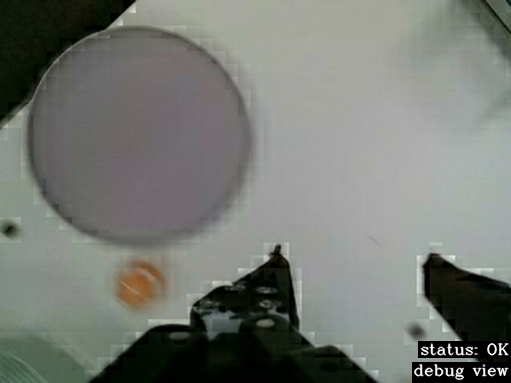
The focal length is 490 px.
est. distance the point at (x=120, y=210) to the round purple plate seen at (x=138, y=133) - 8.4 centimeters
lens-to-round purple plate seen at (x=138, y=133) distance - 52.2 centimeters
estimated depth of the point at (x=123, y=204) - 52.8 centimeters
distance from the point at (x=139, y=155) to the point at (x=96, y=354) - 22.1 centimeters
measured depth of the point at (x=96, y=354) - 53.9 centimeters
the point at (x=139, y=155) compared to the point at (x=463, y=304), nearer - the point at (x=463, y=304)
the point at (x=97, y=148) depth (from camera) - 52.3 centimeters
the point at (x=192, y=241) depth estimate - 53.3 centimeters
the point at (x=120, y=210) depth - 52.9 centimeters
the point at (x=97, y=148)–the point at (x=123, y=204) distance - 6.5 centimeters
